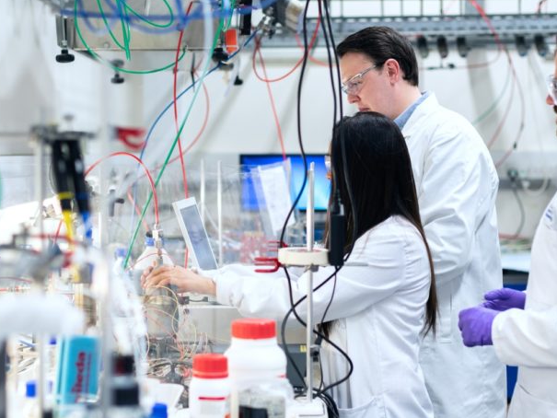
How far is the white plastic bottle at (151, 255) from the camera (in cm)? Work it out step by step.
Endpoints: (133, 264), (173, 264)
Actual size ≈ 8.8 cm
Size in the image = 173 − 133 = 40 px
Focal length ≈ 800 px
Distance from the camera = focal length × actual size ÷ size in the image = 800 × 8.8 ÷ 40 = 176.0 cm
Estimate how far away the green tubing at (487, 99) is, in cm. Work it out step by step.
Endpoints: (476, 60), (488, 131)
Actual size ≈ 34.9 cm
Size in the image = √((488 − 476)² + (131 − 60)²) = 72 px
Distance from the camera = focal length × actual size ÷ size in the image = 800 × 34.9 ÷ 72 = 387.8 cm
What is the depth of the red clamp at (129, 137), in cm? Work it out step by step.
Endpoints: (114, 134), (145, 134)
Actual size ≈ 3.4 cm
Size in the image = 145 − 114 = 31 px
Distance from the camera = focal length × actual size ÷ size in the image = 800 × 3.4 ÷ 31 = 87.7 cm
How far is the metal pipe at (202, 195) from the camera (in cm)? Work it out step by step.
Endpoints: (201, 159), (203, 223)
Actual size ≈ 18.6 cm
Size in the image = √((203 − 201)² + (223 − 159)²) = 64 px
Distance from the camera = focal length × actual size ÷ size in the image = 800 × 18.6 ÷ 64 = 232.5 cm
